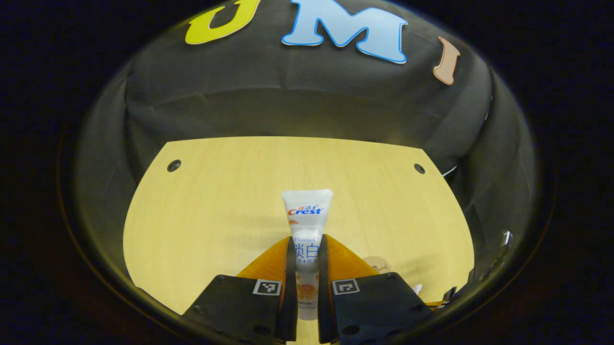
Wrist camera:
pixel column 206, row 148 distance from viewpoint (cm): 42.2
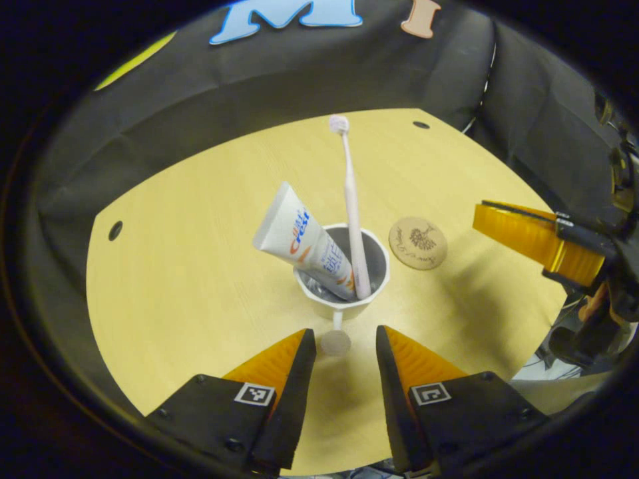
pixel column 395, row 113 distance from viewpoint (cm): 50.6
